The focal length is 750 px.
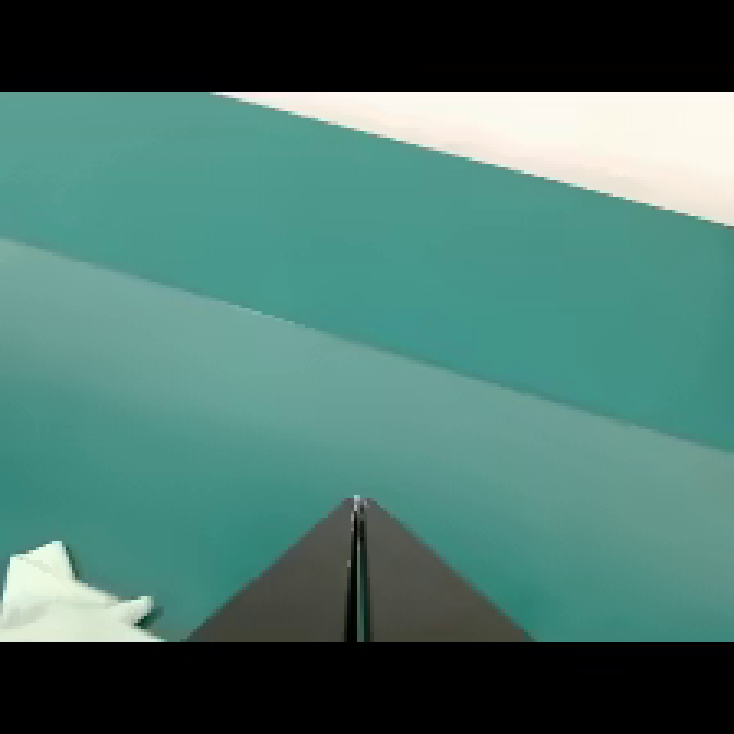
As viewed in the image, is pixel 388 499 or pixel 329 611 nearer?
pixel 329 611

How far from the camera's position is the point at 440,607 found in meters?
0.112

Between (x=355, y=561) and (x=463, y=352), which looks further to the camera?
(x=463, y=352)

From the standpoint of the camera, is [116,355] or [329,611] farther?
[116,355]

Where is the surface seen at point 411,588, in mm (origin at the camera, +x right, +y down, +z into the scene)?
(15, 29, 119)

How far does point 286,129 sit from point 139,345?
0.233 meters

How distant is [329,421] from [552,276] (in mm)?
238

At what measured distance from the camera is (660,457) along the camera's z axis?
0.620m

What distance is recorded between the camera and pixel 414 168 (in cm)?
66.9

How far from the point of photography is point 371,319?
26.87 inches

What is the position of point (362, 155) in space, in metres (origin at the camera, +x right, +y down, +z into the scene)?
(0.039, -0.225, 0.670)

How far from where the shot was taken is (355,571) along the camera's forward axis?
0.484 ft

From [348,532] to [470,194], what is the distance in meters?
0.578

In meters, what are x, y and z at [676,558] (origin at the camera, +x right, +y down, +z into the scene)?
(0.270, 0.114, 0.569)

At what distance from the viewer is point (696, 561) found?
1.863 feet

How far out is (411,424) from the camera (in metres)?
0.629

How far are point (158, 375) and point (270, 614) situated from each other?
0.557m

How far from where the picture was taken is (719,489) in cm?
60.6

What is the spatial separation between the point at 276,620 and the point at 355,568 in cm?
4.0

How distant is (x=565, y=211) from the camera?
66.4cm

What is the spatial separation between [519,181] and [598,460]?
0.253 m
